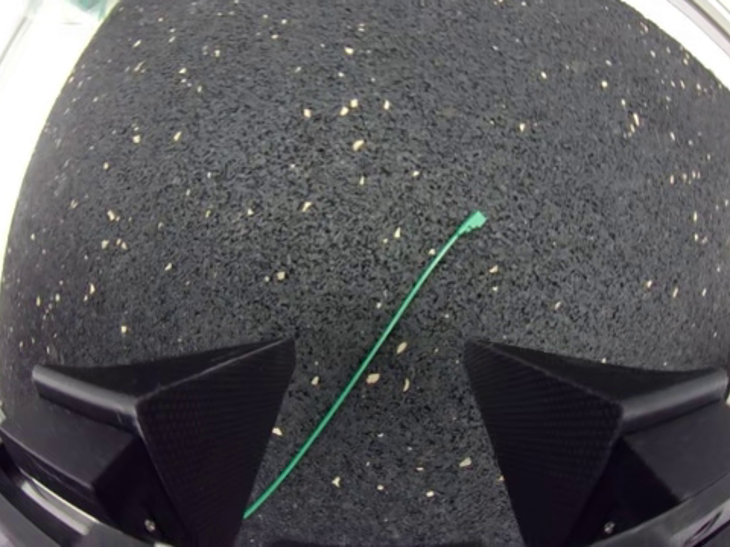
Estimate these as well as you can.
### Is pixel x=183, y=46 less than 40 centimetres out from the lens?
yes

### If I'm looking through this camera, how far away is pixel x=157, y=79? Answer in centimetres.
around 17.1 centimetres

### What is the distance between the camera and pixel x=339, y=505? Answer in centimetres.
around 15.7 centimetres

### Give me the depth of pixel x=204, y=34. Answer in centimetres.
around 16.8 centimetres

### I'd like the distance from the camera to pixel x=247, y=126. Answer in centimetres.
around 16.3 centimetres

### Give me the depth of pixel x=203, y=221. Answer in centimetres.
around 16.5 centimetres

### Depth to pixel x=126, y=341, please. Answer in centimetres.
around 17.1 centimetres

